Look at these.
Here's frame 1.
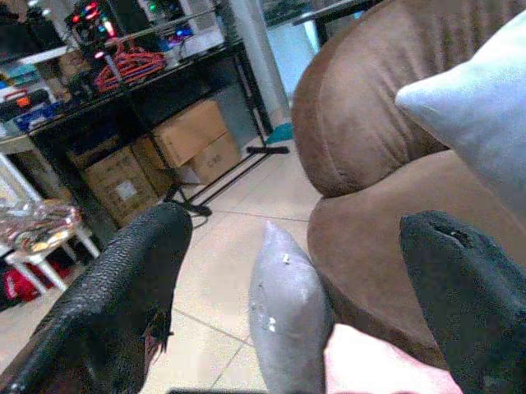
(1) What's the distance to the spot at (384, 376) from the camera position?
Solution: The distance between the lens and the spot at (384, 376) is 43.2 centimetres.
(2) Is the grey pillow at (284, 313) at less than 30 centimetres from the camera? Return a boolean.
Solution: false
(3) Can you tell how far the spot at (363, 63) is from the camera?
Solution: By my estimate, the spot at (363, 63) is 69.5 centimetres from the camera.
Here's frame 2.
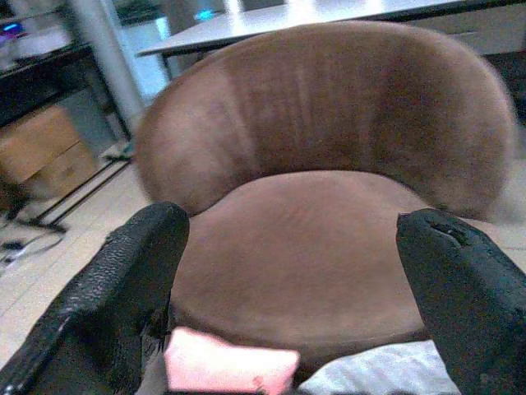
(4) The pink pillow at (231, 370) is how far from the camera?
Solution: The pink pillow at (231, 370) appears at a camera distance of 59.1 centimetres.
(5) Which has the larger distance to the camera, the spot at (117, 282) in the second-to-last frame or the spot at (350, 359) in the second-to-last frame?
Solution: Of the spot at (117, 282) in the second-to-last frame and the spot at (350, 359) in the second-to-last frame, the one sitting further away is the spot at (350, 359) in the second-to-last frame.
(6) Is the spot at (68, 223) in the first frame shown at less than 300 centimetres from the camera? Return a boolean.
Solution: true
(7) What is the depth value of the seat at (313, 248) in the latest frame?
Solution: Relative to the camera, the seat at (313, 248) in the latest frame sits at a depth of 67.2 centimetres.
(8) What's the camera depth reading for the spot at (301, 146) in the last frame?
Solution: The z-distance from the camera to the spot at (301, 146) in the last frame is 92.8 centimetres.
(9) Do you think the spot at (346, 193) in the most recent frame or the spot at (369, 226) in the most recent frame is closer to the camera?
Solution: Looking at the spot at (346, 193) in the most recent frame and the spot at (369, 226) in the most recent frame, the camera sits closer to the spot at (369, 226) in the most recent frame.
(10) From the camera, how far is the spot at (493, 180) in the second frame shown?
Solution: The range from the camera to the spot at (493, 180) in the second frame shown is 63.7 centimetres.
